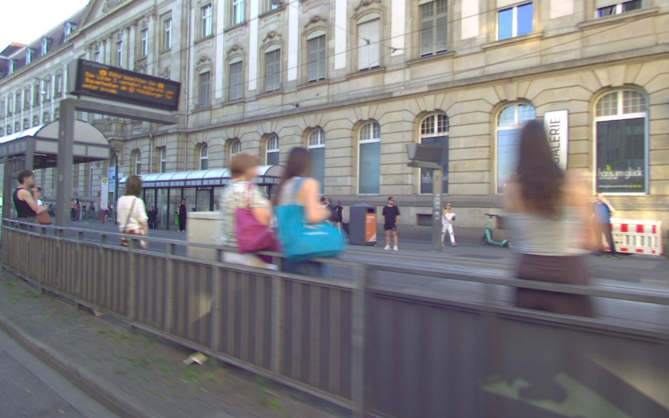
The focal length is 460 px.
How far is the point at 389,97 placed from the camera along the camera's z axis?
20422 mm

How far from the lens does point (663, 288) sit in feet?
29.9

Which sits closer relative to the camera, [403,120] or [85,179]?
[403,120]

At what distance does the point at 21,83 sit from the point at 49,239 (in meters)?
62.0

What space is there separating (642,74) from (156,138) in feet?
94.3

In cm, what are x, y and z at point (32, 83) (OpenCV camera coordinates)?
(-3566, -1446, 5209)

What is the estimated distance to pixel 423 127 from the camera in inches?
809

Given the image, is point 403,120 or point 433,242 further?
point 403,120

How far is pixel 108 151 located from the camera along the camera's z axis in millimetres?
10031

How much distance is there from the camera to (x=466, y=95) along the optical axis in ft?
60.5

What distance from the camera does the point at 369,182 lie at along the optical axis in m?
22.5

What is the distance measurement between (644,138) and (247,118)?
1960cm

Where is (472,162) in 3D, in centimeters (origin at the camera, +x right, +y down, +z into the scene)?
(544, -182, 1830)

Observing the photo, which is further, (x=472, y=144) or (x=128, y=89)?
(x=472, y=144)

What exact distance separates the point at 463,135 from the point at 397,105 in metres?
3.45

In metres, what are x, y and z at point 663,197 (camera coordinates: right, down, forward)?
(10.08, -0.37, 14.47)

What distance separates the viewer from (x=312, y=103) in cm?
2360

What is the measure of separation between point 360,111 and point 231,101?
1038 cm

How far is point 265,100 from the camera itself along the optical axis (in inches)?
1024

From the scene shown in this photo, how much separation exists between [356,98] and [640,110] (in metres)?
11.0

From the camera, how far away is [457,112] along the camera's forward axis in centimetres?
1864

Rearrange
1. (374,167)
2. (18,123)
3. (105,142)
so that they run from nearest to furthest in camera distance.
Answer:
1. (105,142)
2. (374,167)
3. (18,123)

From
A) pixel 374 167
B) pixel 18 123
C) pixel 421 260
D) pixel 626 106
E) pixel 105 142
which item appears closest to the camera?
pixel 105 142
